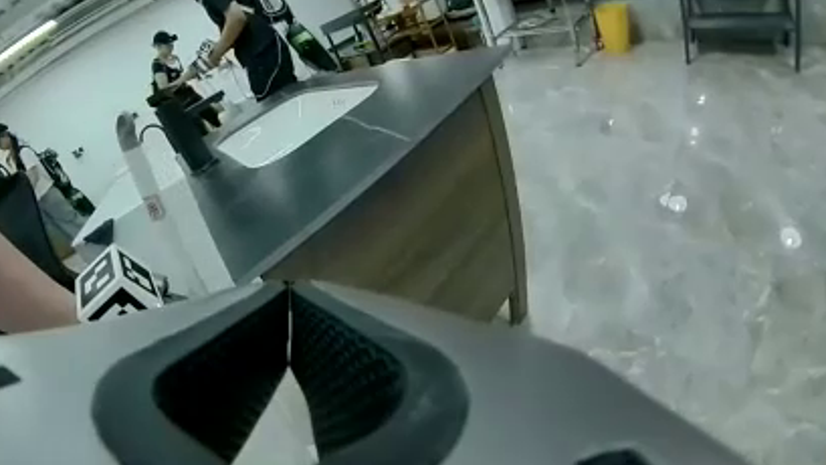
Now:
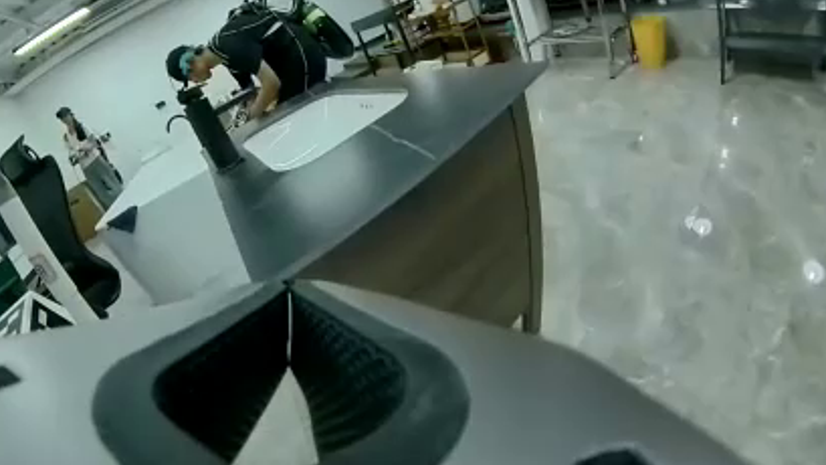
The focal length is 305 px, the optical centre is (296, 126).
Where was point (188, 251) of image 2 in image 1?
[169, 263]
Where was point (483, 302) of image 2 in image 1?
[468, 288]
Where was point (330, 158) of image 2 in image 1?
[304, 151]
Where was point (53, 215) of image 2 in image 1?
[28, 233]
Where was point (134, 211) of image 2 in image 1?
[110, 224]
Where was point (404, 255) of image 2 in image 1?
[385, 244]
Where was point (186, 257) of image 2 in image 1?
[167, 269]
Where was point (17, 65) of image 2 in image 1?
out of view
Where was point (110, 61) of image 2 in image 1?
[78, 74]
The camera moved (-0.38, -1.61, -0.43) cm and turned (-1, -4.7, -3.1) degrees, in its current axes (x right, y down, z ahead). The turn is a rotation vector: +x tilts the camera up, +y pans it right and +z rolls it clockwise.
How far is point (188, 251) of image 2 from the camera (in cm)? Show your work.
In image 1: (169, 263)
Lens distortion: too large to triangulate
Depth by eye ~ 153.2 cm
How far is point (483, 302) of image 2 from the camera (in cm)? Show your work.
In image 1: (468, 288)
Lens distortion: too large to triangulate
Depth by eye ~ 45.9 cm
